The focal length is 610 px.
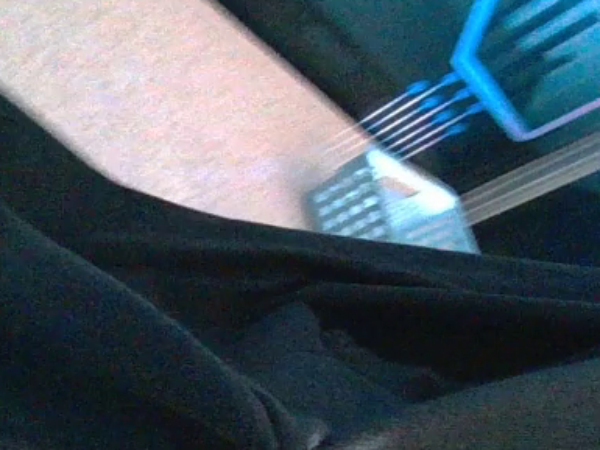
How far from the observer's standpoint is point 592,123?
35.11 inches

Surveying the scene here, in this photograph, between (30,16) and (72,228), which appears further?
(30,16)

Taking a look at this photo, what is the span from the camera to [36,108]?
14.69 inches

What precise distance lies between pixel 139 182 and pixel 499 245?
693 mm

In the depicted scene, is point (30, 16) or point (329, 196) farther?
point (329, 196)

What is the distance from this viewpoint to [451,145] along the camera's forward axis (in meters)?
0.896

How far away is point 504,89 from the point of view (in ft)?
2.674

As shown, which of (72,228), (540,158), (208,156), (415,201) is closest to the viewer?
(72,228)

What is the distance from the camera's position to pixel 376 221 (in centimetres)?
53.9

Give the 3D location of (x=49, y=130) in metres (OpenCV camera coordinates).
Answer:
(-0.153, -0.057, 0.366)

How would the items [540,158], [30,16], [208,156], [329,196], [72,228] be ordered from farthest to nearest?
[540,158], [329,196], [208,156], [30,16], [72,228]

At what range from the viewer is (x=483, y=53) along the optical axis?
0.760m

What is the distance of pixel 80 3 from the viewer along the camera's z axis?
453 mm

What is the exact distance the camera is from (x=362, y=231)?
1.796 ft

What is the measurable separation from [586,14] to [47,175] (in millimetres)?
649

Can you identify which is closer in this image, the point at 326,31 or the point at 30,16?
the point at 30,16

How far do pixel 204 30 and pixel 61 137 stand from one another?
0.260 m

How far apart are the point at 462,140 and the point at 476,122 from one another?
3.9 cm

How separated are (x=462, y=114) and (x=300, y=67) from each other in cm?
24.5

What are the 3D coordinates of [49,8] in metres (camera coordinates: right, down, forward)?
(-0.174, -0.150, 0.423)

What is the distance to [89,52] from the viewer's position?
43.8cm

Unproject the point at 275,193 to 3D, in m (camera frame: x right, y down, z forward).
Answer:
(-0.024, -0.028, 0.566)

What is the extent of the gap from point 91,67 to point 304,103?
31.5 centimetres
